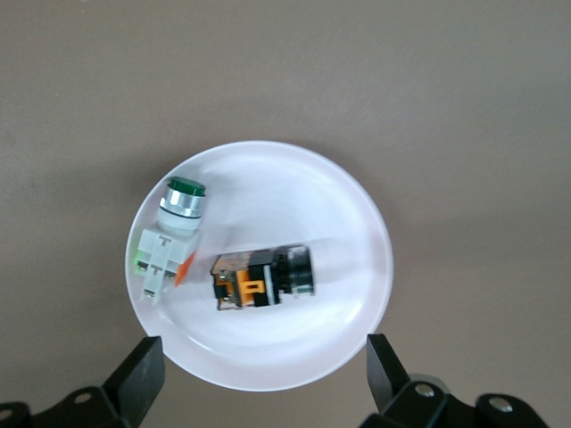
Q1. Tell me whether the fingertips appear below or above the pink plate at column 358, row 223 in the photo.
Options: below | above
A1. below

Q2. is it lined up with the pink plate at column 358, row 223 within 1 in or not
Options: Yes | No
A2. No

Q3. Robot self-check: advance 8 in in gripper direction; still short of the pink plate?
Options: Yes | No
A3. No

